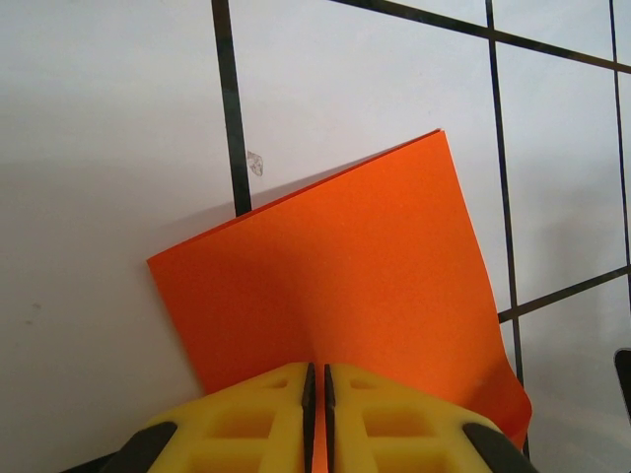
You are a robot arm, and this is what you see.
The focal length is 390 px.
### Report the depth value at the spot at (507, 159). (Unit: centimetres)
14.1cm

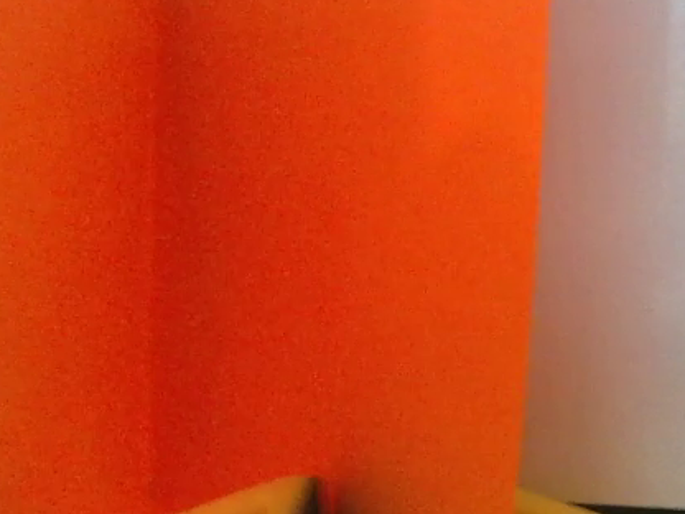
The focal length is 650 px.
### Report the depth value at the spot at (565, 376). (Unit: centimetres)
8.5cm

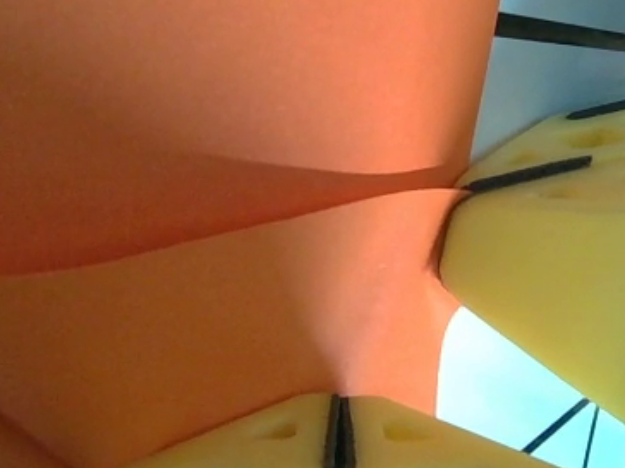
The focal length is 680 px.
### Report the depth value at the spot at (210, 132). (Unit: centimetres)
7.2cm

